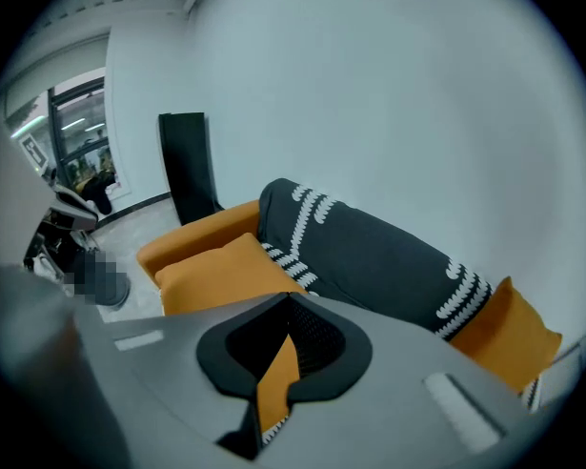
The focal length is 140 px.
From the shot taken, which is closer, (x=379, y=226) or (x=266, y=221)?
(x=379, y=226)

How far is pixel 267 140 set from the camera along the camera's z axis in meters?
0.62

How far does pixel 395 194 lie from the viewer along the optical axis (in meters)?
0.38

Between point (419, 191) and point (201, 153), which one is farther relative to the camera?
point (201, 153)

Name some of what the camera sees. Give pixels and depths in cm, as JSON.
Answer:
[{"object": "orange cushion", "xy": [216, 267], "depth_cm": 36.2}, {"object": "black backrest", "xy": [369, 250], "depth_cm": 43.1}]

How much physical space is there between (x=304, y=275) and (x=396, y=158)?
1.706ft

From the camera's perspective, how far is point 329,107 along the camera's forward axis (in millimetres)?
382

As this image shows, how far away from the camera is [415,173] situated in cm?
31.8

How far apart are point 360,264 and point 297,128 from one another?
57.1cm

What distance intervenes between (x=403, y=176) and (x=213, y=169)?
132.9 cm

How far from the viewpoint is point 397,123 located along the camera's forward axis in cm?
28.6

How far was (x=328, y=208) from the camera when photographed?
50.0 centimetres

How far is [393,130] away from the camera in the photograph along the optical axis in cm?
30.4

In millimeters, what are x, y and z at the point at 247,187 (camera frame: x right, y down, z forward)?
(-294, -302, 873)

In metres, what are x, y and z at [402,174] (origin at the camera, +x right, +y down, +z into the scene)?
(0.325, -0.174, 0.346)

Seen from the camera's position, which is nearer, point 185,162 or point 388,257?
point 388,257

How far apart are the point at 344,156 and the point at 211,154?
1157 mm

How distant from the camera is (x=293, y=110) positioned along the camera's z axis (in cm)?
46.8
